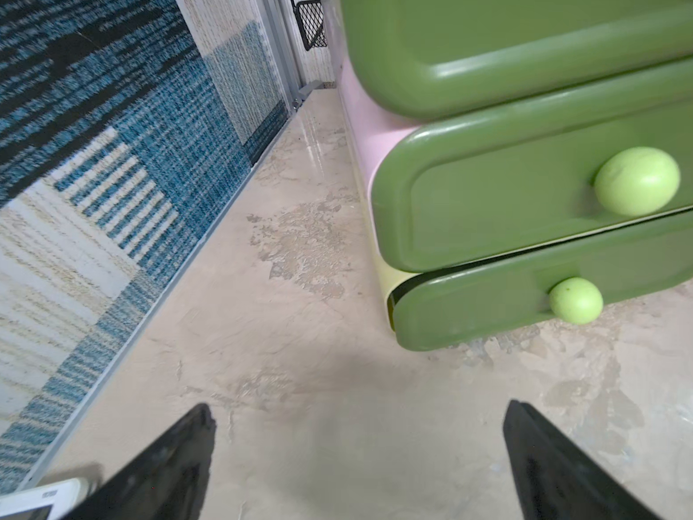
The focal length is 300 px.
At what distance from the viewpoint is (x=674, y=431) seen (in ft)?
0.482

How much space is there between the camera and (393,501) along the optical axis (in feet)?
0.520

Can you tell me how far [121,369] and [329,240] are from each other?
7.38 inches

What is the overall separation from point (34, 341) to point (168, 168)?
18.0 cm

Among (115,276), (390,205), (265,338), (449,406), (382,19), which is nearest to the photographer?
(382,19)

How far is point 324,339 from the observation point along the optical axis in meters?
0.222

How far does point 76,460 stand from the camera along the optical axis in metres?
0.211

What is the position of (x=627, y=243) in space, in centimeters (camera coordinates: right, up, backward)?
(14.1, 0.8, -14.1)

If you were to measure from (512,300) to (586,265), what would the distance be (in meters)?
0.040

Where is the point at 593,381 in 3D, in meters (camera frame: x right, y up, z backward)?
(0.145, -0.066, -0.167)

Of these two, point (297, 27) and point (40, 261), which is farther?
point (297, 27)

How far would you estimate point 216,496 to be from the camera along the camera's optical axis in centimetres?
17.9

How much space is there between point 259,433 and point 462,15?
216 mm

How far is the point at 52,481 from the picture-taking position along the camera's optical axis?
0.204 meters

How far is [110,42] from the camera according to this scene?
10.42 inches

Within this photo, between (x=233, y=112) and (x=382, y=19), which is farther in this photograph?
(x=233, y=112)

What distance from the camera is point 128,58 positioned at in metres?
0.280

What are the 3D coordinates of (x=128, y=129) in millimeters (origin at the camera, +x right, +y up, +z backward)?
(-203, 115, -289)

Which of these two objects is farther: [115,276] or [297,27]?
[297,27]

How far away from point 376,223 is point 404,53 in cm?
5.7

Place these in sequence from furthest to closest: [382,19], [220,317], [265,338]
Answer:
[220,317], [265,338], [382,19]

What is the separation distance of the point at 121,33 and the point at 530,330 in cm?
40.4

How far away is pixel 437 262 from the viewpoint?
0.131 meters
